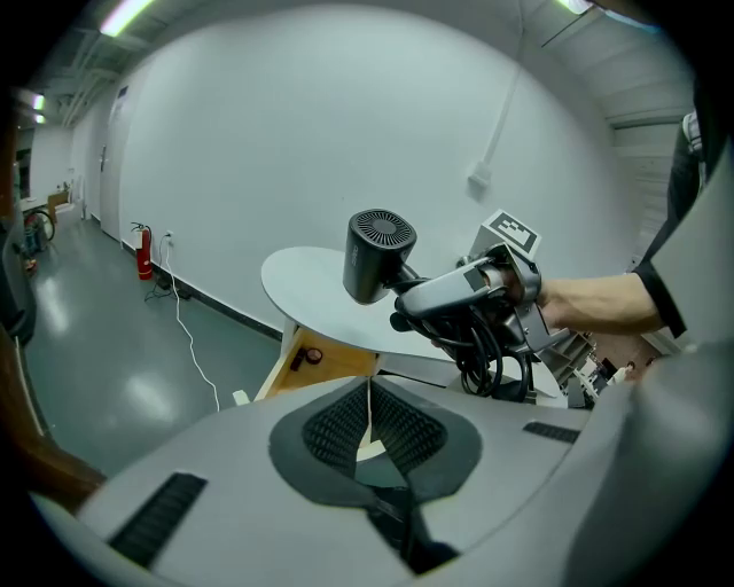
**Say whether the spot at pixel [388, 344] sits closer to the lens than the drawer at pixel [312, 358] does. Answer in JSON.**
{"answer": true}

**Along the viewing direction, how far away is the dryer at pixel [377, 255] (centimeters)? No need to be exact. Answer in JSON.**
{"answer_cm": 16}

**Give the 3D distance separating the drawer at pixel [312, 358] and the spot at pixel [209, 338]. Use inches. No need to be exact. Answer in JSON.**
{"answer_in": 35}

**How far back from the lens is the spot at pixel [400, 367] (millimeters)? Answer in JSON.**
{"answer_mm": 1088}

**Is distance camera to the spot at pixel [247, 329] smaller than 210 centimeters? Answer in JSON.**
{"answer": true}

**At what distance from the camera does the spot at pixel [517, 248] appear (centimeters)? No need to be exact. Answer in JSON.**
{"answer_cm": 14}

